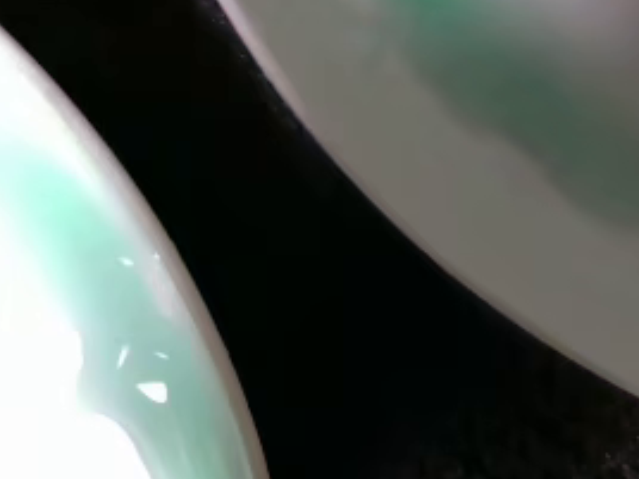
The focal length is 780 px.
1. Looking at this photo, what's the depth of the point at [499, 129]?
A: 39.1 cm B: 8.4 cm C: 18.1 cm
B
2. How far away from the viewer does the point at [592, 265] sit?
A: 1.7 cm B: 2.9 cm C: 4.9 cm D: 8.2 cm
D
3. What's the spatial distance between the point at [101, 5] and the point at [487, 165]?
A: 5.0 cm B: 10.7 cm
A
